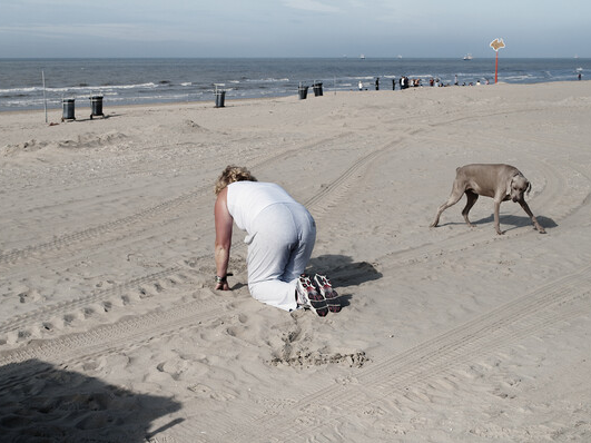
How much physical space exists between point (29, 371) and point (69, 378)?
35 centimetres

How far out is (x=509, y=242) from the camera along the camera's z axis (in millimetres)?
8706

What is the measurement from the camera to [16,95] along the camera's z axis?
4178 centimetres

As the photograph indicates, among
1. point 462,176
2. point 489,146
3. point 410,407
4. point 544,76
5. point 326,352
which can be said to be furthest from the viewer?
point 544,76

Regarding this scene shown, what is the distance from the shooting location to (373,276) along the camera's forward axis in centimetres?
733

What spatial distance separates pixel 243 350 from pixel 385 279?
2.29 metres

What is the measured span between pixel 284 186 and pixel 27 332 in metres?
7.05

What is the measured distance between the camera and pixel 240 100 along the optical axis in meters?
37.7

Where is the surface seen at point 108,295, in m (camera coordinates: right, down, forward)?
(-1.85, 0.73, 6.68)

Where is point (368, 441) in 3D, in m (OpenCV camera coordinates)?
(0.46, 1.37, 4.16)

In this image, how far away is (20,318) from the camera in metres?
6.06

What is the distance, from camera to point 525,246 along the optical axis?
8.42 m

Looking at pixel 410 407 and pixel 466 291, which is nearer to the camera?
pixel 410 407

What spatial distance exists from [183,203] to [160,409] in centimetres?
662

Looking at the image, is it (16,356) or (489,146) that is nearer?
(16,356)

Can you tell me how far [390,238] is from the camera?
29.2 ft

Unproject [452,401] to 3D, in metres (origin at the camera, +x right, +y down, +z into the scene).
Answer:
(1.09, 1.24, 4.61)

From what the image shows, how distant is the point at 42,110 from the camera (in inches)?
1240

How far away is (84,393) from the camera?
4.69 m

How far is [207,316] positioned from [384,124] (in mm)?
14851

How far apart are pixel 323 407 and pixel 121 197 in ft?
24.4

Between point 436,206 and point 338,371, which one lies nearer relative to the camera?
point 338,371

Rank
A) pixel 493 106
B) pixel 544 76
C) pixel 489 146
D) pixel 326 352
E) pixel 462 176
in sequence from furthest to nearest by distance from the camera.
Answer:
pixel 544 76, pixel 493 106, pixel 489 146, pixel 462 176, pixel 326 352
